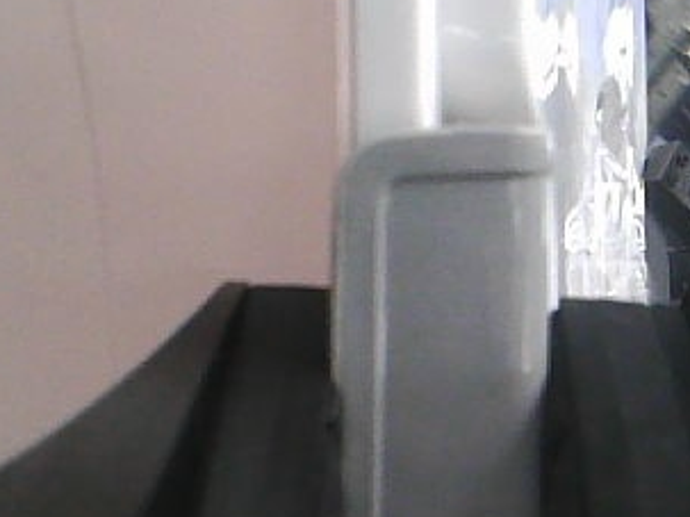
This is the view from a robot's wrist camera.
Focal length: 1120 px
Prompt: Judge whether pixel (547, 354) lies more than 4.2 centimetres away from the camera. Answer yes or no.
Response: yes

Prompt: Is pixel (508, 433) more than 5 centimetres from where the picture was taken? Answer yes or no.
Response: yes

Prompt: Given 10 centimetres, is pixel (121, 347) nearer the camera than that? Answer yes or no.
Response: no

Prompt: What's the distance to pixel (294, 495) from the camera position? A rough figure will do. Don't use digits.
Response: nine centimetres

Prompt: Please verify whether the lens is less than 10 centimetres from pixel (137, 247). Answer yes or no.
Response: no

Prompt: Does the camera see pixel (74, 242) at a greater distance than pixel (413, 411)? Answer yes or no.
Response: yes

